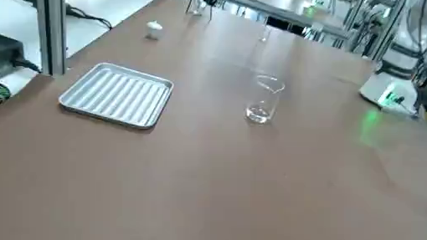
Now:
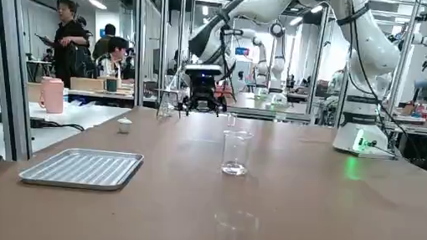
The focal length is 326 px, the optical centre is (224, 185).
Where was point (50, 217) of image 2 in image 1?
[92, 159]
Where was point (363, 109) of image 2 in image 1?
[403, 61]
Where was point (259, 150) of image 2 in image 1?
[285, 86]
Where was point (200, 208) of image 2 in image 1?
[222, 165]
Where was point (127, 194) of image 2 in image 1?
[157, 136]
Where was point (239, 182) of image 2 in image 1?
[260, 134]
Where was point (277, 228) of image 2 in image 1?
[285, 199]
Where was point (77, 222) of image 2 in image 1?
[115, 169]
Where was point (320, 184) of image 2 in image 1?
[334, 147]
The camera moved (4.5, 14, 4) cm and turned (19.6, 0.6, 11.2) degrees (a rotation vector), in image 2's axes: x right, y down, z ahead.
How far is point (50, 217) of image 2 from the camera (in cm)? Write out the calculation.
Match in image 1: (92, 159)
Lens distortion: small
Without the rotation = (92, 159) rotated by (-19.6, -0.6, -11.2) degrees = (90, 301)
Shift in y = 301 - 217 = 84 px
Pixels from centre = 301 - 185 = 116 px
Depth = (focal length * move down - pixels from centre * move ahead) / shift = (326 * 14 - 116 * 4) / 84 = (4564 - 464) / 84 = 4100 / 84 = 48.8 cm
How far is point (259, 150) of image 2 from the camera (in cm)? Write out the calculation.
Match in image 1: (285, 86)
Lens distortion: small
Without the rotation = (285, 86) rotated by (-19.6, -0.6, -11.2) degrees = (270, 191)
Shift in y = 191 - 150 = 41 px
Pixels from centre = 191 - 185 = 6 px
Depth = (focal length * move down - pixels from centre * move ahead) / shift = (326 * 14 - 6 * 4) / 41 = (4564 - 24) / 41 = 4540 / 41 = 110.7 cm
